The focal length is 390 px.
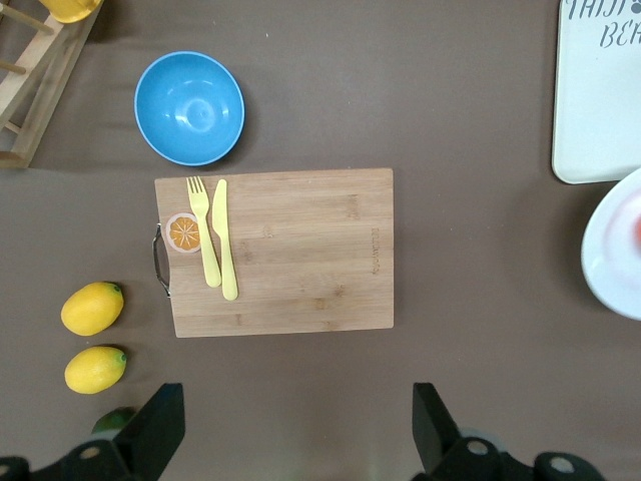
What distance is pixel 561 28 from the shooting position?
50.9 centimetres

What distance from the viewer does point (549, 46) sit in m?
0.518

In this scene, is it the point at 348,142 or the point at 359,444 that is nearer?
the point at 348,142

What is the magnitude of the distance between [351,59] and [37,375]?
0.666 meters

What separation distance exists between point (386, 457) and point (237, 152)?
1.786 ft

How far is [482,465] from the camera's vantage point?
97 mm

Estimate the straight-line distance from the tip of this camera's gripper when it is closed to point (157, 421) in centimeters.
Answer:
5.8

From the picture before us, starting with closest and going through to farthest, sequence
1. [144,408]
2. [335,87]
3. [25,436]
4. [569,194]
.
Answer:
[144,408]
[335,87]
[569,194]
[25,436]

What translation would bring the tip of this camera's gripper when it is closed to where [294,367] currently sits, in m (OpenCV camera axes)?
(-0.035, 0.130, 0.444)

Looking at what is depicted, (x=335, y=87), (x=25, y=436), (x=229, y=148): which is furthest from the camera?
(x=25, y=436)

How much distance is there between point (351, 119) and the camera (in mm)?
531

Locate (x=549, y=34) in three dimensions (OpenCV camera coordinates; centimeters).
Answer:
(30.2, -28.1, 51.5)

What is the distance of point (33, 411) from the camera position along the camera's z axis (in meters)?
0.614

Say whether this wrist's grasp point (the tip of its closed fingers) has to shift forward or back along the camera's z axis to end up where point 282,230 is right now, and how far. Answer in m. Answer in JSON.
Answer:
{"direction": "forward", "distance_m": 0.384}

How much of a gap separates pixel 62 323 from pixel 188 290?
0.208 metres

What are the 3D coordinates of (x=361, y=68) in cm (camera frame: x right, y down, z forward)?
(5.0, -23.6, 51.8)

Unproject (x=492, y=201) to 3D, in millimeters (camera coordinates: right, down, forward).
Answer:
(244, -62, 561)

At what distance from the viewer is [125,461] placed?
10.8cm

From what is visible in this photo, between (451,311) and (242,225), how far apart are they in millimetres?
338

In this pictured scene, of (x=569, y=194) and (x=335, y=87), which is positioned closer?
(x=335, y=87)

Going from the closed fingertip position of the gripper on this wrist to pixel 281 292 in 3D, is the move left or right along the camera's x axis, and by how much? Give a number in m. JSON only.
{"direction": "left", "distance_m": 0.051}

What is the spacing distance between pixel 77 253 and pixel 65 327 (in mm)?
120

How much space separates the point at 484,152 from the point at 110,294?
22.15 inches

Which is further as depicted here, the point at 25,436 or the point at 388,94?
the point at 25,436

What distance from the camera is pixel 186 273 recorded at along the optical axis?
55.8cm

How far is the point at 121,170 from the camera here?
539mm

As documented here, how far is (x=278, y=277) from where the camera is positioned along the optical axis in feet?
1.849
